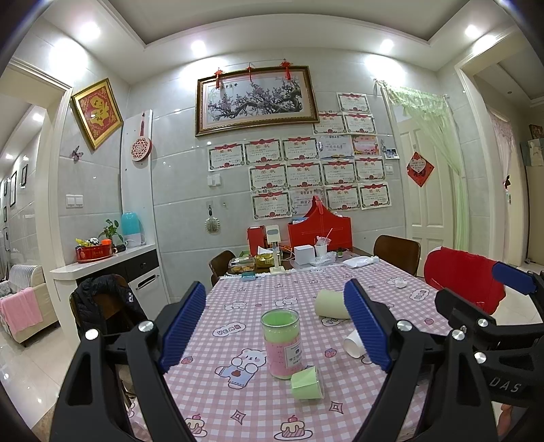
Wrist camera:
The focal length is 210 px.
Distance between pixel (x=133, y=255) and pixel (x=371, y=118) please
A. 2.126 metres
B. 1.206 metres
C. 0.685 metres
A. 2.126 metres

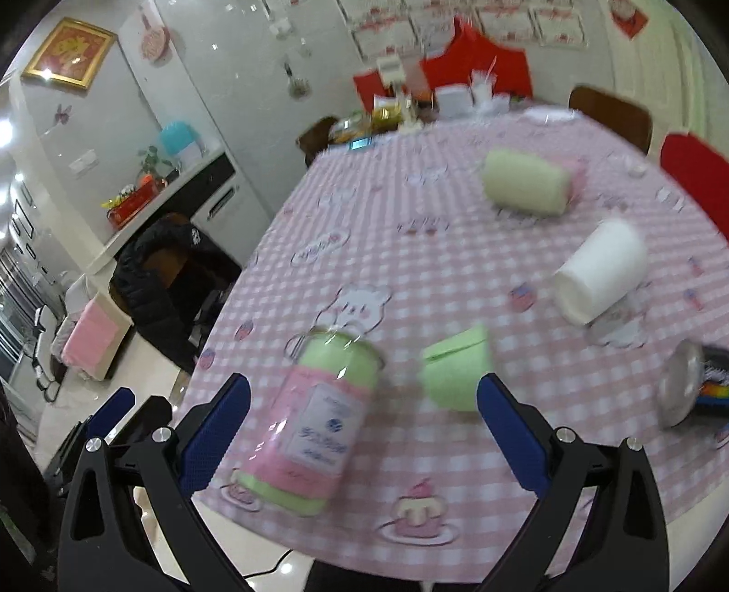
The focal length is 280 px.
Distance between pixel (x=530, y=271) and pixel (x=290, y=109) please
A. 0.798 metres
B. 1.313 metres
B. 1.313 metres

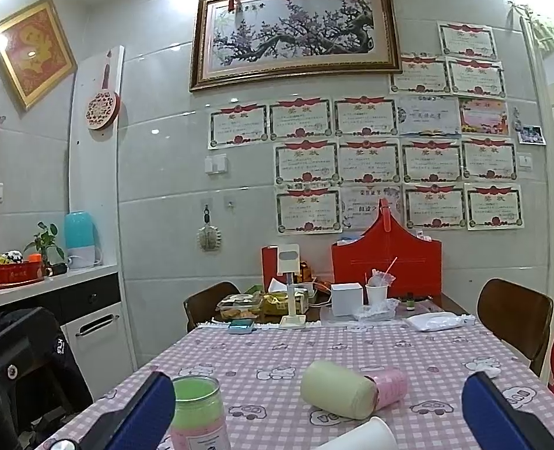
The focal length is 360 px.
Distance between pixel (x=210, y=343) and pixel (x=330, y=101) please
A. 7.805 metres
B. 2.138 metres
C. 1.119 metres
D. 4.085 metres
C. 1.119 metres

